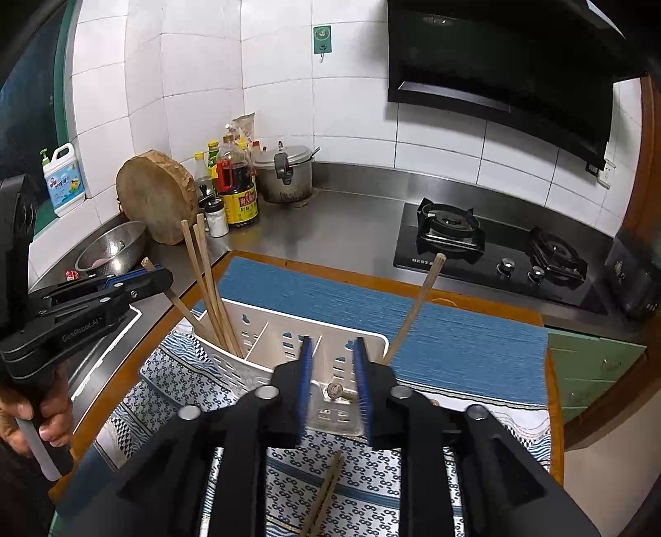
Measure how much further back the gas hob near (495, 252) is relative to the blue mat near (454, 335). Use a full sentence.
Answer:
The distance from the camera to the gas hob near (495, 252) exceeds that to the blue mat near (454, 335) by 0.269 metres.
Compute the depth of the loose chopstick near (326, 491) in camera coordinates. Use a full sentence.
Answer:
The distance from the camera to the loose chopstick near (326, 491) is 0.220 metres.
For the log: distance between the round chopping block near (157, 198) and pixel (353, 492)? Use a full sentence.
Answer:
The vector from the round chopping block near (157, 198) to pixel (353, 492) has a length of 0.808 metres.
